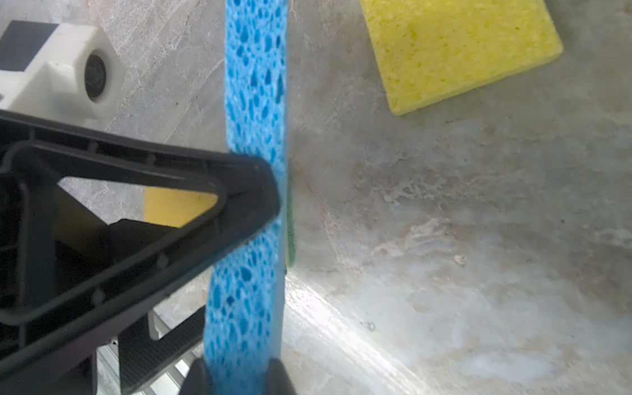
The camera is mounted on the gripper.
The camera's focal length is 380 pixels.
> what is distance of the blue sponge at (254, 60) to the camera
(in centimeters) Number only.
9.5
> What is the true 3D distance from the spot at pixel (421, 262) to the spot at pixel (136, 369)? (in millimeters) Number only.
155
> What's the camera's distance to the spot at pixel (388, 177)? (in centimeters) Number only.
23.4
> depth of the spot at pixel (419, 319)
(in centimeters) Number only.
22.8
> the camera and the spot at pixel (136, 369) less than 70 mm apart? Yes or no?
No
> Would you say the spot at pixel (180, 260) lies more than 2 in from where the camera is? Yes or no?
Yes
